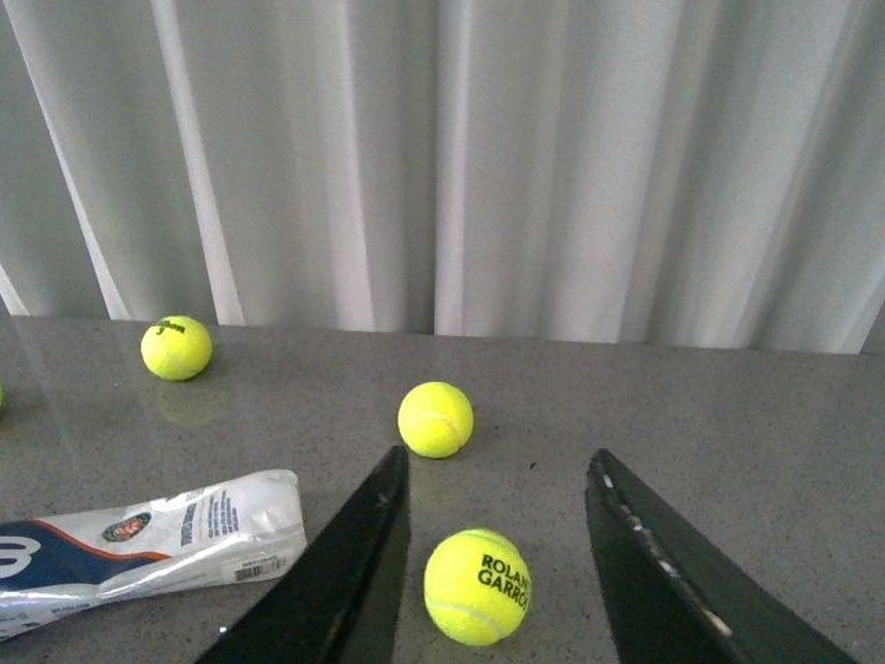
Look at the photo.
Query: How far does the camera sit from the ball located at x=477, y=581?
a. 325 mm b. 189 mm
Result: a. 325 mm
